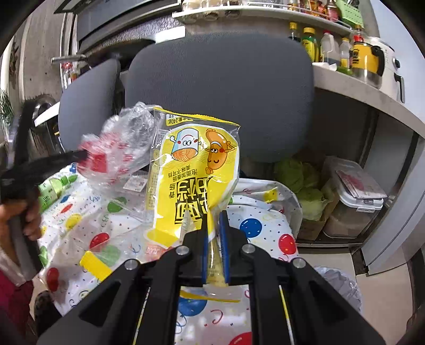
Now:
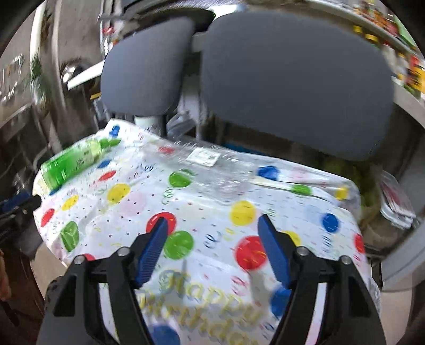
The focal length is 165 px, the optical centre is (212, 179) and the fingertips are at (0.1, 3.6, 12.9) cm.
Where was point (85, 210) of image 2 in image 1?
[51, 236]
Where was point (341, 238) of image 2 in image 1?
[264, 242]
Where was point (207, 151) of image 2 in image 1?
[139, 178]
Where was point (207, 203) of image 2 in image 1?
[133, 222]
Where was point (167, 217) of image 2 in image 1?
[103, 236]
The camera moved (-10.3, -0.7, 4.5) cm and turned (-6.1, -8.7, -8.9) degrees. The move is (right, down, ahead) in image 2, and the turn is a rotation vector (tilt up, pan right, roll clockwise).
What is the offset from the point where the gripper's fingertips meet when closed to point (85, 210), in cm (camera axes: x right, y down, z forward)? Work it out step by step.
Match in image 1: (51, 236)
Lens distortion: too large to triangulate
Depth by eye ≈ 20.9 cm
Right of the camera ≈ -21.0 cm
Down from the camera ≈ 5.1 cm
Offset = (right, down, depth) - fingertips = (-21.0, 5.1, 20.9) - (0.1, 3.6, 12.9) = (-21.1, 1.5, 8.0) cm
Between the fingers? no
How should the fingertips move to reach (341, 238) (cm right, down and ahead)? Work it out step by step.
Match in image 1: (264, 242)
Lens distortion: too large to triangulate
Depth by eye ≈ 18.6 cm
Right of the camera ≈ 20.3 cm
Down from the camera ≈ 9.3 cm
Offset = (right, down, depth) - fingertips = (20.3, 9.3, 18.6) - (0.1, 3.6, 12.9) = (20.2, 5.7, 5.7) cm
Between the fingers? no
